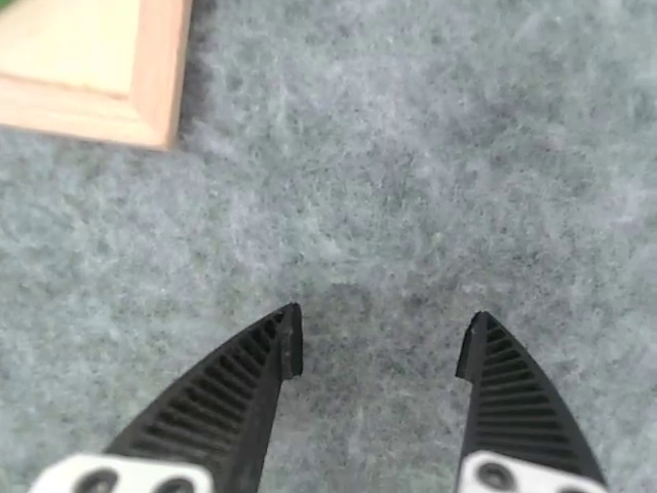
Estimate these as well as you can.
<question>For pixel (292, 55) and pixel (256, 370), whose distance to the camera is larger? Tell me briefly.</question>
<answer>Pixel (292, 55).</answer>
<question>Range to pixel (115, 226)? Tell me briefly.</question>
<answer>Close to 11.5 centimetres.</answer>
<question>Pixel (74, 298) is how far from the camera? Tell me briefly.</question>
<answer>I'd estimate 11.4 centimetres.</answer>
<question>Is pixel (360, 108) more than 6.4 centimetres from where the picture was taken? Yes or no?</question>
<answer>yes</answer>
